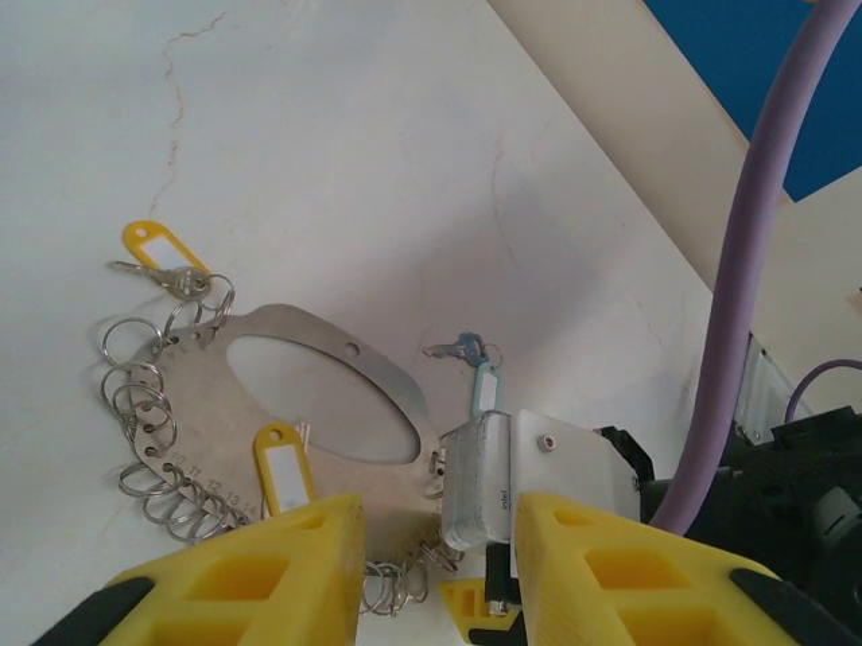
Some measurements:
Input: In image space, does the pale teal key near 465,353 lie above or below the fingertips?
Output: The pale teal key near 465,353 appears above the fingertips in the image.
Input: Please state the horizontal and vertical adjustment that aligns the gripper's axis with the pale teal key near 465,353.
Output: It's 0.7 inches right and 4.0 inches down.
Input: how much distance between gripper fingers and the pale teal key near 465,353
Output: Looks like 10.3 inches.
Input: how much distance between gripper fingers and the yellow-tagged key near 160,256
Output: Looks like 8.7 inches.
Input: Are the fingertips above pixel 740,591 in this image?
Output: Yes.
